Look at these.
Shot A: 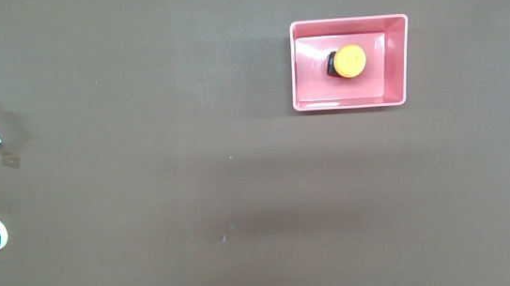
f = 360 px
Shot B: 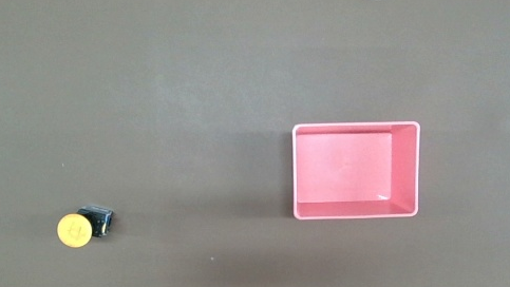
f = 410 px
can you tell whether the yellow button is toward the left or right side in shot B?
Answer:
left
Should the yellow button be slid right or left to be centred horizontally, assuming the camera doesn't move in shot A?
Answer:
left
